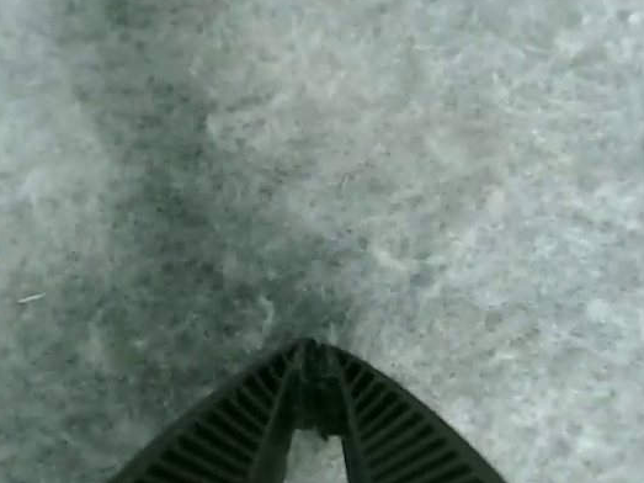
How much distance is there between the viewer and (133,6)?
0.506ft

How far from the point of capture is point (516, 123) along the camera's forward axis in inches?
5.56

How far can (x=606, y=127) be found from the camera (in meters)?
0.140

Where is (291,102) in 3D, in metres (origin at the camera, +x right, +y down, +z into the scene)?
(-0.008, -0.036, 0.146)

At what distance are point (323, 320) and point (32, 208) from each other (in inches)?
3.10

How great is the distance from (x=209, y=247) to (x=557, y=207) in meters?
0.087

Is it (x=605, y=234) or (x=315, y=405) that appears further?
(x=605, y=234)

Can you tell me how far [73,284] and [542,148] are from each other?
12.2 centimetres

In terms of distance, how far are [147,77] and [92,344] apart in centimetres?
7.0

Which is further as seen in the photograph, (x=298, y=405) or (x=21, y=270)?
(x=21, y=270)

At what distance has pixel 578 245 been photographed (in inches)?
5.29

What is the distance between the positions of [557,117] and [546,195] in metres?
0.021

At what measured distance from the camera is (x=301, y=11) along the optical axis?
0.151 m

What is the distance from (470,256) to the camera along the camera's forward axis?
0.135 metres

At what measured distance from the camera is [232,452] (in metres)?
0.093

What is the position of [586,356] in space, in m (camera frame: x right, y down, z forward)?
(0.063, 0.027, 0.129)

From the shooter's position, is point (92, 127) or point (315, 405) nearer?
point (315, 405)

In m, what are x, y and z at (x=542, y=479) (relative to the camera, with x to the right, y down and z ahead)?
(0.051, 0.055, 0.125)

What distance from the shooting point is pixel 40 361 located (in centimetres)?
13.8

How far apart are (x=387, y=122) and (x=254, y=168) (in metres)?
0.036

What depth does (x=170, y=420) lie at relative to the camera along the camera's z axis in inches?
5.27
